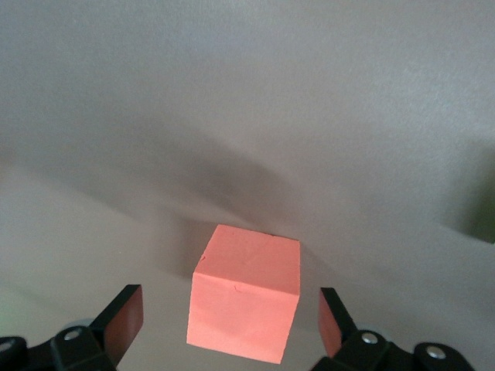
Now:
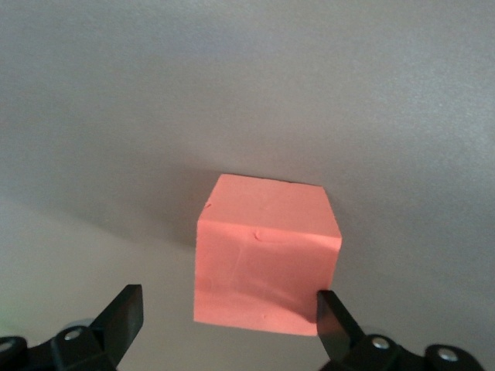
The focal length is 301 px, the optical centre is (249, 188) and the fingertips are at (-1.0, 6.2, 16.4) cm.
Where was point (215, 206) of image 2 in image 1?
[208, 259]
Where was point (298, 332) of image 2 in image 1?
[267, 360]
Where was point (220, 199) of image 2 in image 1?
[213, 251]
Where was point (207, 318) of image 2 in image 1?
[197, 342]
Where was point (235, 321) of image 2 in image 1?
[219, 346]
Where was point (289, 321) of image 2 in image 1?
[262, 353]
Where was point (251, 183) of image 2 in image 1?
[241, 235]
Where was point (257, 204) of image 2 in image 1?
[241, 258]
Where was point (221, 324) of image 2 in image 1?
[208, 347]
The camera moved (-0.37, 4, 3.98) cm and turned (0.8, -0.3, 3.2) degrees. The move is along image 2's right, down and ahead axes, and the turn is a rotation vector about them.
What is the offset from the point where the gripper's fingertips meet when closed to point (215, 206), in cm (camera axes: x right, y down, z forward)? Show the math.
In image 1: (208, 259)
Lens distortion: small
With the camera's turn undone = (208, 259) rotated by (-0.8, 0.3, -3.2) degrees = (214, 266)
Shift in y = 266 - 206 = 60 px
Pixels from centre = 266 - 188 = 78 px
Depth = (focal length · move down - pixels from centre · move ahead) / shift = (301 · 4 - 78 · 3.98) / 60 = (1204 - 310.44) / 60 = 893.56 / 60 = 14.9 cm
Right of the camera = (x - centre x) · depth / focal length = (215 - 249) · 14.9 / 301 = -1.7 cm
Down from the camera = (y - centre y) · depth / focal length = (206 - 188) · 14.9 / 301 = 0.9 cm
From the fingertips = (right, down, depth) - fingertips = (-1.7, 0.9, 14.9) - (-1.0, 6.2, 16.4) = (-0.7, -5.3, -1.5) cm
Between the fingers? no
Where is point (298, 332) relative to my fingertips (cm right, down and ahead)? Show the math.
In image 1: (267, 360)
Lens distortion: small
With the camera's turn undone = (267, 360) rotated by (-0.8, 0.3, -3.2) degrees = (279, 364)
Shift in y = 364 - 332 = 32 px
Pixels from centre = 364 - 188 = 176 px
Depth = (focal length · move down - pixels from centre · move ahead) / shift = (301 · 4 - 176 · 3.98) / 32 = (1204 - 700.48) / 32 = 503.52 / 32 = 15.7 cm
Right of the camera = (x - centre x) · depth / focal length = (298 - 249) · 15.7 / 301 = 2.6 cm
Down from the camera = (y - centre y) · depth / focal length = (332 - 188) · 15.7 / 301 = 7.5 cm
From the fingertips = (right, down, depth) - fingertips = (2.6, 7.5, 15.7) - (-1.0, 6.2, 16.4) = (3.6, 1.3, -0.7) cm
Between the fingers? maybe
